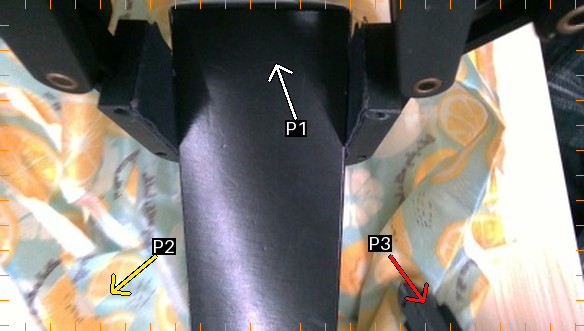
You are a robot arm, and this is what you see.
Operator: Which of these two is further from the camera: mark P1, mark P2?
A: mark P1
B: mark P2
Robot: B: mark P2
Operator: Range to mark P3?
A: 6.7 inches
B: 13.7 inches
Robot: A: 6.7 inches
